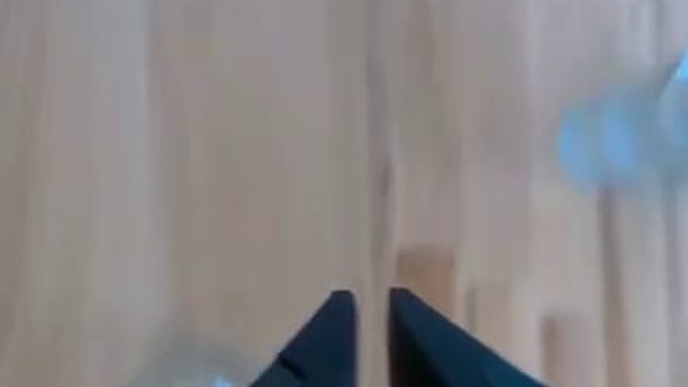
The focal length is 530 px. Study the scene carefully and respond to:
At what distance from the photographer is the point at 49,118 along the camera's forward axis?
258mm

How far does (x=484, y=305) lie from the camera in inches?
13.00

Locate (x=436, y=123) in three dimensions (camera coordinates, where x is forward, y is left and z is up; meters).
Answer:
(0.336, -0.057, 0.043)

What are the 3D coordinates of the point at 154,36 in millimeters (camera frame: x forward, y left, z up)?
(270, 96, 79)

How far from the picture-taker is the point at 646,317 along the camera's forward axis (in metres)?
0.346

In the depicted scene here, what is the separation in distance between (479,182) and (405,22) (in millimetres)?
109

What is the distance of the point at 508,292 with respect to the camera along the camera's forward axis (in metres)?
0.333

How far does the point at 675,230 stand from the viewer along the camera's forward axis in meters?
0.354

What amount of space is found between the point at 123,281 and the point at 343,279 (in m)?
0.109

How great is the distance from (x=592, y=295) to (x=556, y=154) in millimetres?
92

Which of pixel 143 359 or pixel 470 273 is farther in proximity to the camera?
pixel 470 273

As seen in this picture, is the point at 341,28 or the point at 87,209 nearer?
the point at 87,209

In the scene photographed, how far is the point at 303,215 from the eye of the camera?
10.77 inches

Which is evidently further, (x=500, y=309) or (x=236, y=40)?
(x=500, y=309)

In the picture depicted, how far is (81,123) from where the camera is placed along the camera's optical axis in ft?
0.855

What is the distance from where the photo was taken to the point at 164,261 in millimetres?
261

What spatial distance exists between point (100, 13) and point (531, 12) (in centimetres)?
25.8

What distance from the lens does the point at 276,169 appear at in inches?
10.78

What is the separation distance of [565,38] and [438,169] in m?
0.122

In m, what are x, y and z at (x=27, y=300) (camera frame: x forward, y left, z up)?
(0.249, 0.153, -0.052)

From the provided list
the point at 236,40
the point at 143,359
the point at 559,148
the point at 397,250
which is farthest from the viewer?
the point at 559,148

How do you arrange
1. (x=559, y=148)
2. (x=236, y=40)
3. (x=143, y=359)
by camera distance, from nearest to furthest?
(x=143, y=359), (x=236, y=40), (x=559, y=148)

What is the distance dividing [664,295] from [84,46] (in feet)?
1.224
